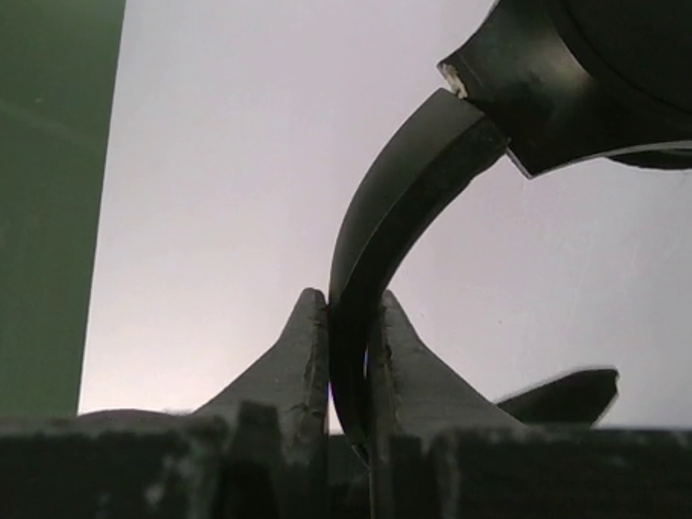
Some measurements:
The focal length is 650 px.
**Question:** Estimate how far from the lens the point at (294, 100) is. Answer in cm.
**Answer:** 89.4 cm.

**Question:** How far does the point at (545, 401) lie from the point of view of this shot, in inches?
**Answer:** 7.2 in.

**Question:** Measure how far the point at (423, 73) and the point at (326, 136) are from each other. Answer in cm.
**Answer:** 15.4 cm.

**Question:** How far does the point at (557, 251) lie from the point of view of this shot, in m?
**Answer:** 0.797 m.

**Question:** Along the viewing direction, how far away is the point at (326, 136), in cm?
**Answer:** 87.6 cm.

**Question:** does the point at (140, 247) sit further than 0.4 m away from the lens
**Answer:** Yes.

